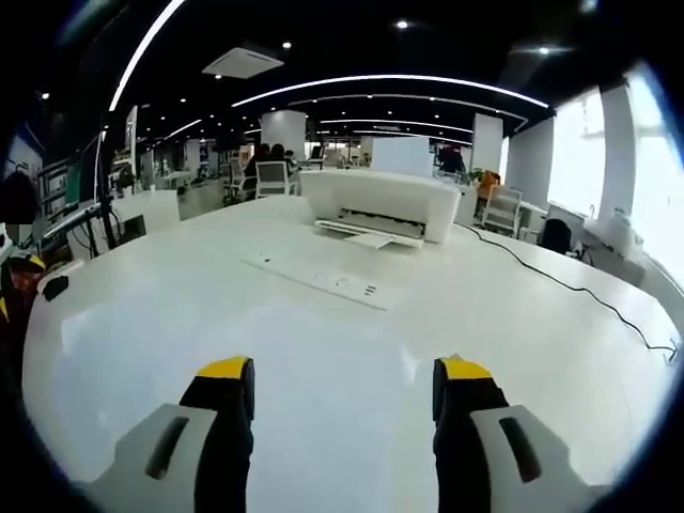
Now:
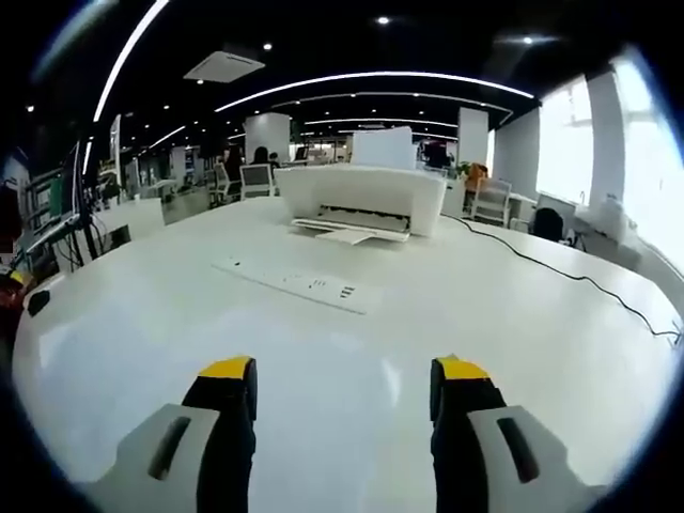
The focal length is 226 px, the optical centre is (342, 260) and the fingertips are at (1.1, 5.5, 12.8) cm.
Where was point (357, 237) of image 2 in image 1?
[379, 242]
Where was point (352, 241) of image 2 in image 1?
[375, 245]
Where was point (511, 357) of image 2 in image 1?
[512, 358]
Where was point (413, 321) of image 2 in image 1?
[427, 320]
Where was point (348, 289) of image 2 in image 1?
[371, 287]
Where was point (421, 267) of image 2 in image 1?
[435, 272]
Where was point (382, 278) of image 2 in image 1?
[400, 279]
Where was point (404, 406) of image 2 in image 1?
[416, 400]
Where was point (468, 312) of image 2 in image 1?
[476, 316]
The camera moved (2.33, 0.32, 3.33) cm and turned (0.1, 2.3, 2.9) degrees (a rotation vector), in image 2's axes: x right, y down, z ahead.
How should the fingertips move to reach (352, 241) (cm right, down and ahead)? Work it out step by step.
In image 1: (375, 245)
Lens distortion: small
With the camera's turn undone = (375, 245) rotated by (-0.1, -2.3, -2.9) degrees = (365, 244)
Shift in x = 365 - 352 = 13 px
Pixels from centre = 365 - 342 = 23 px
Depth = (focal length × move right - pixels from centre × move ahead) / shift = (226 × 2.33 - 23 × 3.33) / 13 = (526.58 - 76.59) / 13 = 449.99 / 13 = 34.6 cm
Right of the camera = (x - centre x) × depth / focal length = (352 - 342) × 34.6 / 226 = 1.5 cm
Down from the camera = (y - centre y) × depth / focal length = (241 - 260) × 34.6 / 226 = -2.9 cm
From the fingertips = (right, down, depth) - fingertips = (1.5, -2.9, 34.6) - (1.1, 5.5, 12.8) = (0.4, -8.4, 21.8) cm
If I closed now, would that point be between the fingertips? no
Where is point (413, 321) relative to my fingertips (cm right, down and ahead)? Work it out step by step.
In image 1: (427, 320)
Lens distortion: small
With the camera's turn undone = (427, 320) rotated by (-0.1, -2.3, -2.9) degrees = (420, 315)
Shift in x = 420 - 413 = 7 px, too small to triangulate
Estimated depth ≈ 24.3 cm
Right of the camera ≈ 8.1 cm
Down from the camera ≈ 7.0 cm
From the fingertips = (right, down, depth) - fingertips = (8.1, 7.0, 24.3) - (1.1, 5.5, 12.8) = (7.0, 1.5, 11.5) cm
If I closed now, would that point be between the fingertips? no
